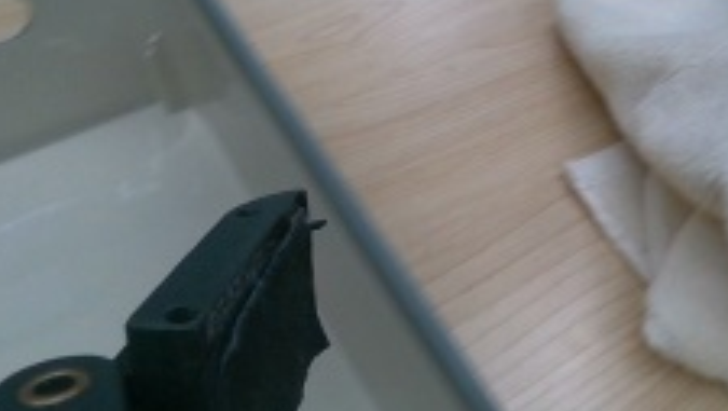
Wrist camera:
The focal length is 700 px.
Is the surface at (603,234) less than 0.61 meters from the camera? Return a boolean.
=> true
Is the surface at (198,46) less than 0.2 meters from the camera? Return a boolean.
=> false
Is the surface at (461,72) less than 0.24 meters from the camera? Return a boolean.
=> false
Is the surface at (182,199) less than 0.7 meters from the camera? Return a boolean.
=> true
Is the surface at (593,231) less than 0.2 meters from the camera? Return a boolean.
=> false
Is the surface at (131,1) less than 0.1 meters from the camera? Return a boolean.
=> false
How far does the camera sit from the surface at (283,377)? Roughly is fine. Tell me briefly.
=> The surface at (283,377) has a depth from the camera of 0.09 meters.
